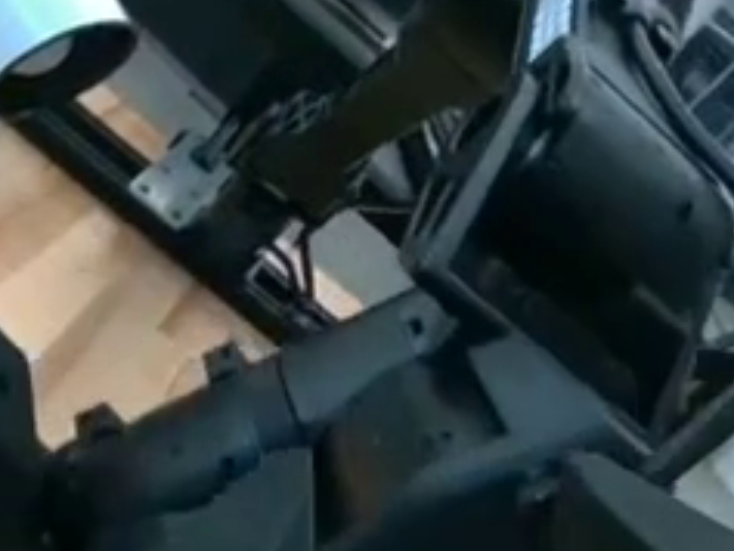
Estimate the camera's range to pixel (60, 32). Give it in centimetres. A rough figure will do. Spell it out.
Sixty-four centimetres.
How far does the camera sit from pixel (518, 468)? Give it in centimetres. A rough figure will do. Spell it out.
Nineteen centimetres.
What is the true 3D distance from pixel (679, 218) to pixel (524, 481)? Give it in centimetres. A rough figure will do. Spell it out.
Ten centimetres.
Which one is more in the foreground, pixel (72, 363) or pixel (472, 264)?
Pixel (472, 264).
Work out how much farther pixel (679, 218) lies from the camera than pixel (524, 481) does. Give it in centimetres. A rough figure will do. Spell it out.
Seven centimetres.
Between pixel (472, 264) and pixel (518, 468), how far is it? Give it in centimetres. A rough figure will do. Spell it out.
Seven centimetres.
